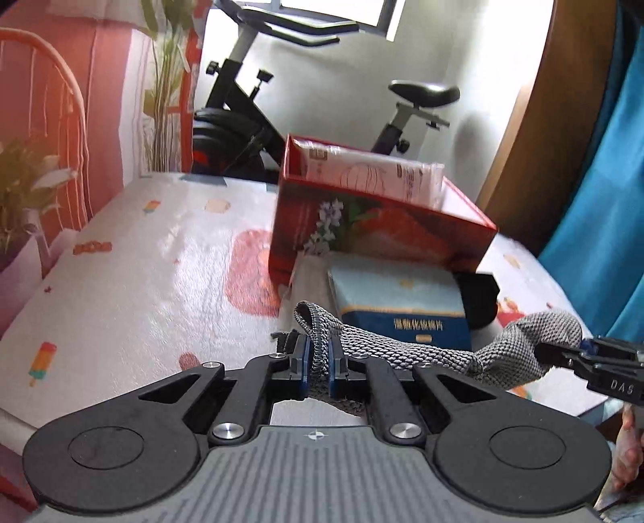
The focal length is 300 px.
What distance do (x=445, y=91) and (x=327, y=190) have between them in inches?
30.17

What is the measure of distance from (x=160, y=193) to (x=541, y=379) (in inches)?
28.09

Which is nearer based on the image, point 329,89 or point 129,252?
point 129,252

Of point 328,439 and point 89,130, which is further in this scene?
point 89,130

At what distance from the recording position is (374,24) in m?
1.01

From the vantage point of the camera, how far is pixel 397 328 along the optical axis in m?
0.28

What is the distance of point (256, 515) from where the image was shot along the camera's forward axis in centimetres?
3.7

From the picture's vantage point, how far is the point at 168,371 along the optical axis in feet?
0.80

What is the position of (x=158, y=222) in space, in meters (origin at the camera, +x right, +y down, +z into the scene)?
(-0.248, -0.077, 0.420)

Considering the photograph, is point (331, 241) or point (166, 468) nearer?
point (166, 468)

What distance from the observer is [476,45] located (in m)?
0.78

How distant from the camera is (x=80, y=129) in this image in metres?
0.29

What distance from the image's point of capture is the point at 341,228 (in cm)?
36.2

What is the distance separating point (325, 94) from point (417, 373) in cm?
126.5

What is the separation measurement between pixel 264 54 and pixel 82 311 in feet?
3.85

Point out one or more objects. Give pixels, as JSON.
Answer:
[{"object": "grey knitted cloth", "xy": [423, 350]}]

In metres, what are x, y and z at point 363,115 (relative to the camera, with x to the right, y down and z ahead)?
(0.198, -0.668, 1.154)

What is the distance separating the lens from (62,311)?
24.6 cm
